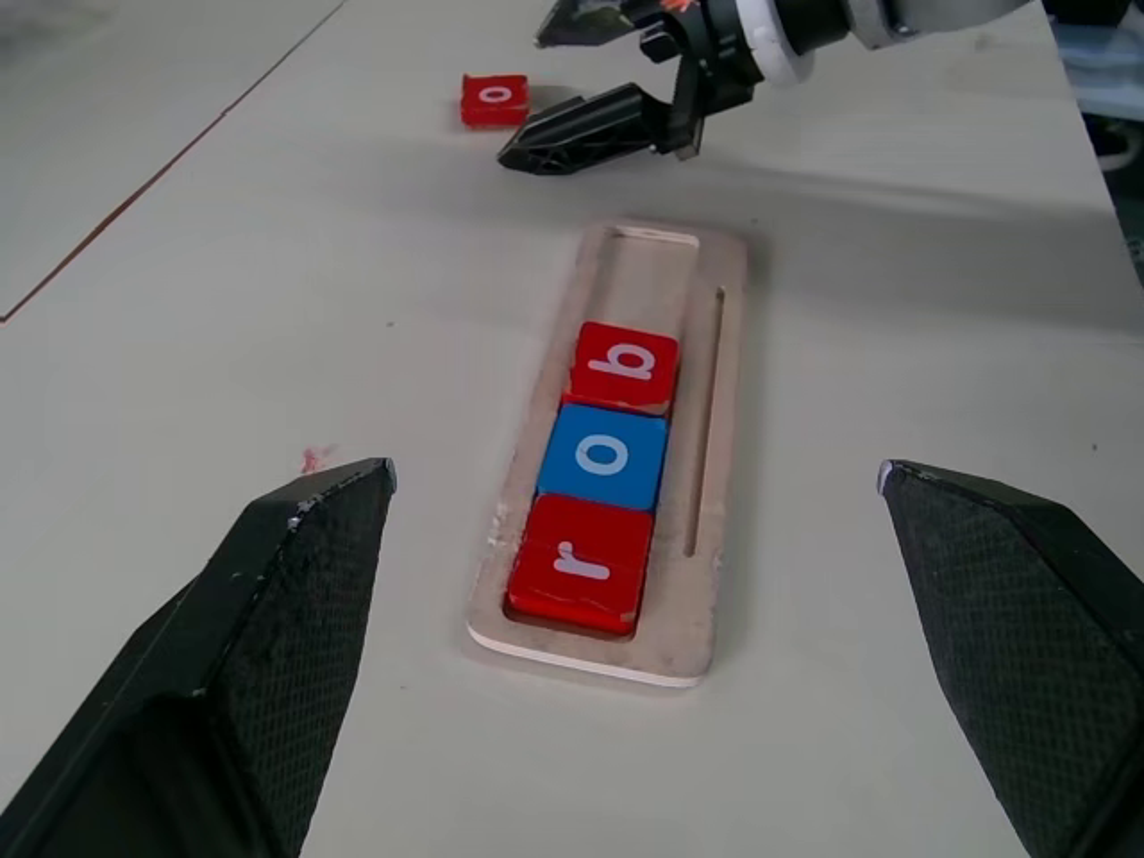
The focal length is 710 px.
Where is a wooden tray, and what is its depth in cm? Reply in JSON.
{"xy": [656, 277], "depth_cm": 24.2}
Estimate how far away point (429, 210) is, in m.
0.266
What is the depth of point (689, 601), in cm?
17.0
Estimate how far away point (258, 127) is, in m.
0.298
